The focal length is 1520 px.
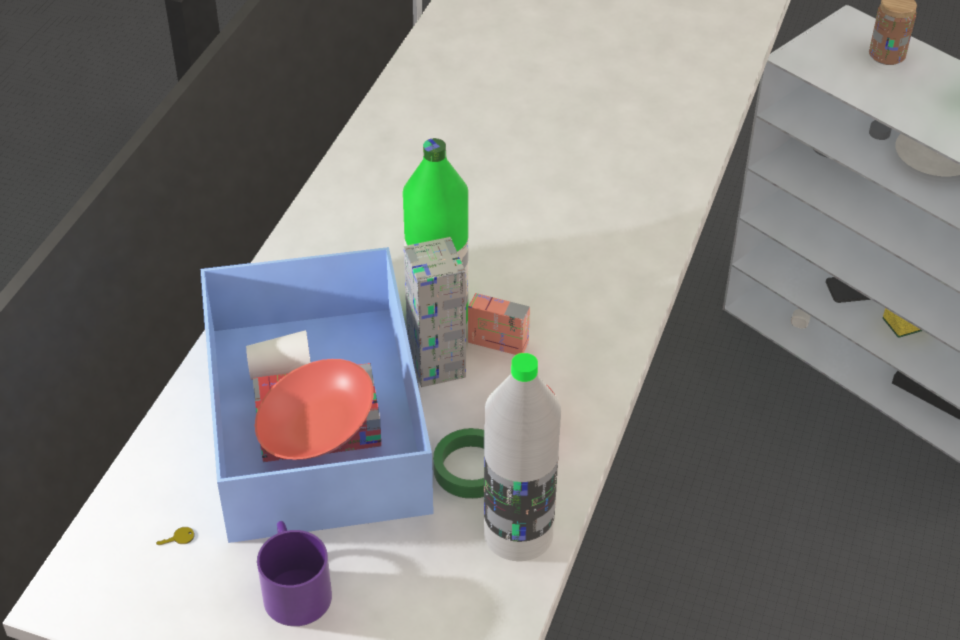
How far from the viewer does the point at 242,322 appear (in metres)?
2.162

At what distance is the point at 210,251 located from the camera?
8.414ft

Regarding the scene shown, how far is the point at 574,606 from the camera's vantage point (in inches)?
113.91

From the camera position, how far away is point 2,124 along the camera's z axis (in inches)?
155.29

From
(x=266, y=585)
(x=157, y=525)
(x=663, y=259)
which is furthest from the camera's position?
(x=663, y=259)

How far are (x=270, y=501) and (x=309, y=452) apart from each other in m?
0.084

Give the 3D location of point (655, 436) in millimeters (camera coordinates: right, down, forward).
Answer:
(369, 245, 3197)

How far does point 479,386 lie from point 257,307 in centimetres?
33.6

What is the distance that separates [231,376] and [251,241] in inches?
25.99

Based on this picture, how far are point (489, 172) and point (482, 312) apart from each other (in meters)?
0.393

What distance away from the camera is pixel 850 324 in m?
3.235

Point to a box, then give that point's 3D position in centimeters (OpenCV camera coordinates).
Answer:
(436,311), at (-5.7, -1.1, 199.8)

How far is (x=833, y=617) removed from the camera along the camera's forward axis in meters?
2.878

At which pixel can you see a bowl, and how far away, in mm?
(314, 409), 1960 mm

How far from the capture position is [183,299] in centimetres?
250.9

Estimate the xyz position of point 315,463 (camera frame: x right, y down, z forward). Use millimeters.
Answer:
(-215, 188, 1991)

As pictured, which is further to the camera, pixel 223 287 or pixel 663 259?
pixel 663 259

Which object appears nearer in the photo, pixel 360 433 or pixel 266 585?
pixel 266 585

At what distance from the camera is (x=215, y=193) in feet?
8.292
